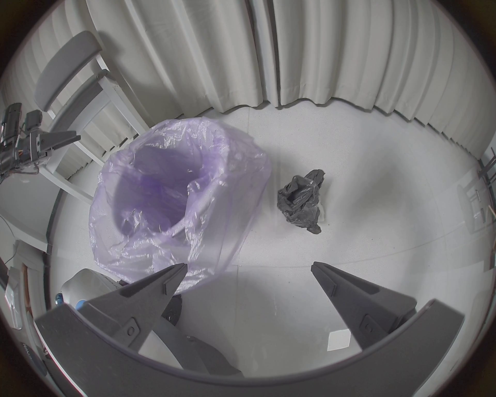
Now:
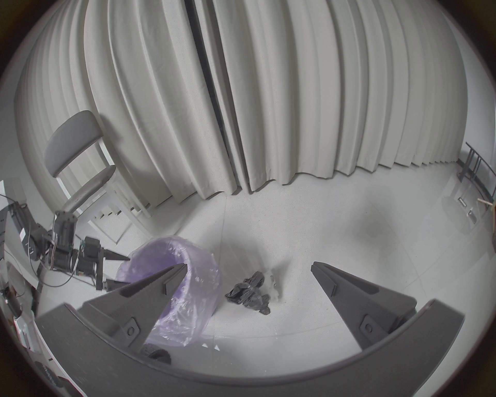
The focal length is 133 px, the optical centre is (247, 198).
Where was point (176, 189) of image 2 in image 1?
[187, 102]
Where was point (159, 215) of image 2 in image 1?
hidden
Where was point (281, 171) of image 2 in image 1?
[318, 87]
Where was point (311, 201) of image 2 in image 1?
[349, 126]
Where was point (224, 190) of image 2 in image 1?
[248, 102]
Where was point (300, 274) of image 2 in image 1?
[344, 195]
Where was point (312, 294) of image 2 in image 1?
[357, 219]
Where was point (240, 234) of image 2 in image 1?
[269, 146]
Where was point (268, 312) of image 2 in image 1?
[318, 230]
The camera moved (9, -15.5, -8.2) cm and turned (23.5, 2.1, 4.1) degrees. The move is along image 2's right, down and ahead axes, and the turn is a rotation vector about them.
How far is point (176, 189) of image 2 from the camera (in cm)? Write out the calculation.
Same point in image 1: (187, 102)
Lens distortion: too large to triangulate
Depth ≈ 79.0 cm
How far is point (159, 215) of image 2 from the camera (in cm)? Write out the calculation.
Same point in image 1: hidden, so can't triangulate
Depth ≈ 80.7 cm
